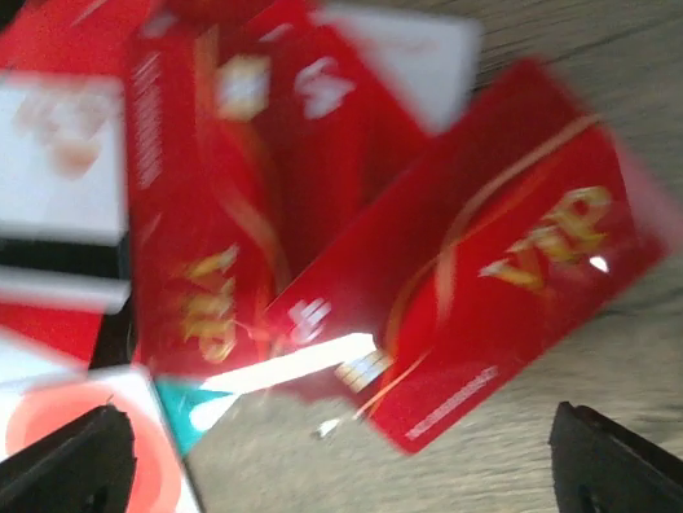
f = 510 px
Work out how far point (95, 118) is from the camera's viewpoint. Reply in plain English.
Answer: Point (95, 118) is at a depth of 4.6 in.
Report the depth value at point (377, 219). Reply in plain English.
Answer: Looking through the camera, point (377, 219) is about 4.5 in away.
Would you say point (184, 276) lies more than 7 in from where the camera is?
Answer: no
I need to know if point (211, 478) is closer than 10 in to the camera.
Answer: yes
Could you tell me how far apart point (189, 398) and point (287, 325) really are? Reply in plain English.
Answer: From point (189, 398) to point (287, 325) it is 1.4 in.
